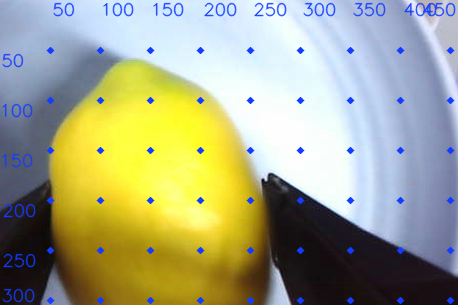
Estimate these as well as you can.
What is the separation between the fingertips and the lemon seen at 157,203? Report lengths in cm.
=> 3.5
